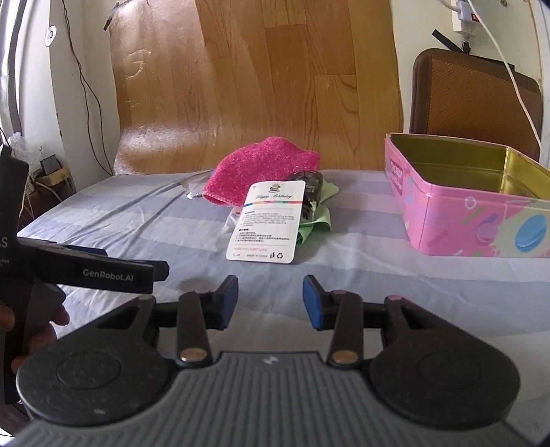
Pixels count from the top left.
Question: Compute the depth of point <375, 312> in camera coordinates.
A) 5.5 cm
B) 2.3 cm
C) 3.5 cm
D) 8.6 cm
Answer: D

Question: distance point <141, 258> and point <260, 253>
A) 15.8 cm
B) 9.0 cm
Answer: A

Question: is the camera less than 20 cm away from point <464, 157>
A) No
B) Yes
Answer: A

